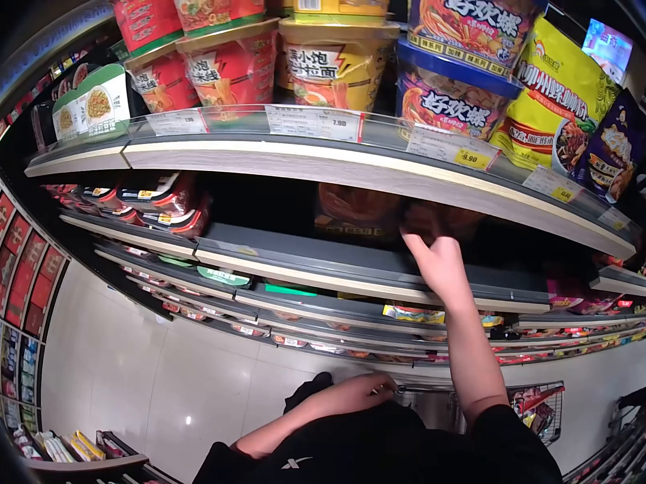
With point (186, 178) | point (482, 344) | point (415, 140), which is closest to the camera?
point (415, 140)

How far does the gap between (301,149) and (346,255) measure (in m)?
0.34

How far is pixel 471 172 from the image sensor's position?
0.22m

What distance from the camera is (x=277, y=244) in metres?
0.55

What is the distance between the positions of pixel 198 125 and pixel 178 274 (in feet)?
2.32

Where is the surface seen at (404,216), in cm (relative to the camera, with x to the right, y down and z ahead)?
(14.6, -4.7, 42.8)

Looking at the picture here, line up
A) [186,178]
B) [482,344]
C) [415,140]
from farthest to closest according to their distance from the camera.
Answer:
1. [186,178]
2. [482,344]
3. [415,140]

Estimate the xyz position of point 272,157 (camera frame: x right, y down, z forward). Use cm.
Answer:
(-5.1, -8.4, 23.5)

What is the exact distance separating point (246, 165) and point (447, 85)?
213 millimetres

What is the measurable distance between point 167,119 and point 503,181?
1.300ft

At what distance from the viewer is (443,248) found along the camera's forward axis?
348 mm

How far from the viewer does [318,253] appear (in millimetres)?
541

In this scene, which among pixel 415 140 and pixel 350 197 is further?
pixel 350 197

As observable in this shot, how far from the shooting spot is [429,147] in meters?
0.22

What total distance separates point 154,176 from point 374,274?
480mm

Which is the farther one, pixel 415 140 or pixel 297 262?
pixel 297 262

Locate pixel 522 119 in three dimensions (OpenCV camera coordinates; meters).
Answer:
(0.228, -0.144, 0.190)

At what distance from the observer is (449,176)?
0.698ft

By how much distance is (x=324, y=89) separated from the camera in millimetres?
199

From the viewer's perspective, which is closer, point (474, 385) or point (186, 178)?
point (474, 385)

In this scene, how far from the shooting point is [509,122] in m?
0.21

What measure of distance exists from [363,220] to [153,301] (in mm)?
1659

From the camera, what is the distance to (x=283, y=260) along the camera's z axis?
48.9 centimetres
